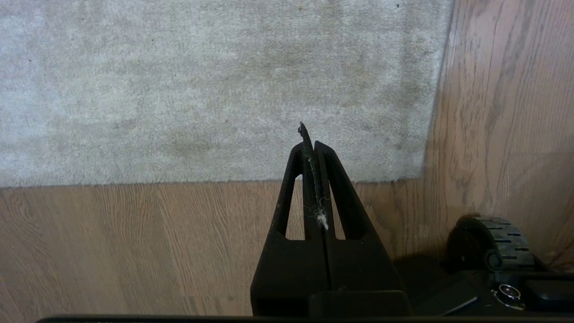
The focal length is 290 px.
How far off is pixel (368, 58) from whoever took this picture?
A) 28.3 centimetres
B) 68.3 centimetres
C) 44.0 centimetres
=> C)
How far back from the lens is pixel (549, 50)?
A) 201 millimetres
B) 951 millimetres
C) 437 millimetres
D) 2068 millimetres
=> C)
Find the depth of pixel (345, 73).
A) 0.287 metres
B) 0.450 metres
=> B)
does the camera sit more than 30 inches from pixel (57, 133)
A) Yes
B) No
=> B)
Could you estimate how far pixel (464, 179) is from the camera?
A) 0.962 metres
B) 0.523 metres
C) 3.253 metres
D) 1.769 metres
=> B)
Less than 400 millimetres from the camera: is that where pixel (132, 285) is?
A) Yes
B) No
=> B)
